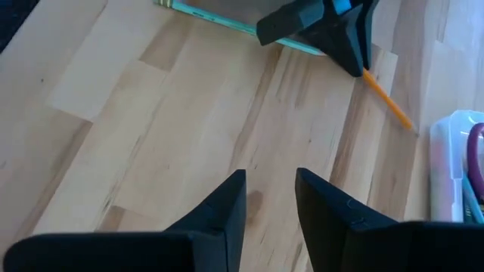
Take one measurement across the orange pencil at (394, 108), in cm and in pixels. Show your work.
Actual span ≈ 8.8 cm
Edge pixels: (363, 70), (414, 132)
Span in the image = √((414 − 363)² + (132 − 70)²) = 80 px
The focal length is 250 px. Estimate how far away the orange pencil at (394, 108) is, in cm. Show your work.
Depth = focal length × actual span ÷ span in the image = 250 × 8.8 ÷ 80 = 27.5 cm
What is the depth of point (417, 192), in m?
0.25
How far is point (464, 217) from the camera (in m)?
0.24
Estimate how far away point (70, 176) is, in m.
0.20
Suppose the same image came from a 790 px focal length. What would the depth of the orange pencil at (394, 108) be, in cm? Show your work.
Depth = focal length × actual span ÷ span in the image = 790 × 8.8 ÷ 80 = 86.9 cm
